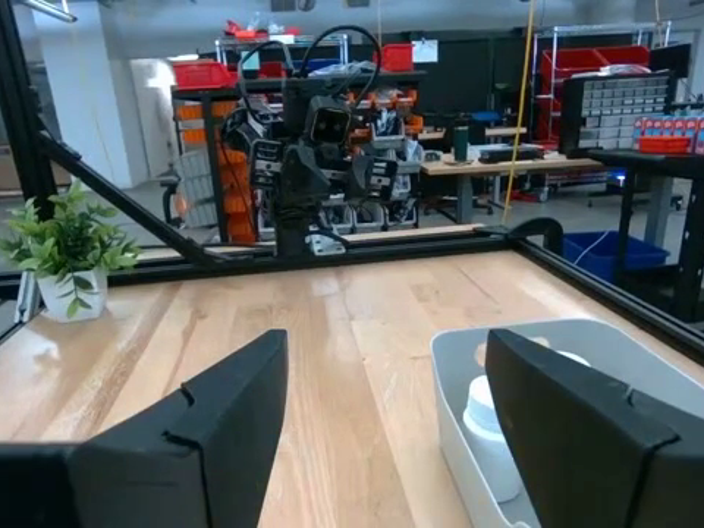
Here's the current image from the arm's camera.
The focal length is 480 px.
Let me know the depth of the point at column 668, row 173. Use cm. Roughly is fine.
187
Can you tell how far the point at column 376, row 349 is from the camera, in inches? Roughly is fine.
20
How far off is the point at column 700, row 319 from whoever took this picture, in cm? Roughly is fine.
200
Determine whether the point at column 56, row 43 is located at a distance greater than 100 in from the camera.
yes
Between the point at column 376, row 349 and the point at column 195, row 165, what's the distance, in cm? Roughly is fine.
240
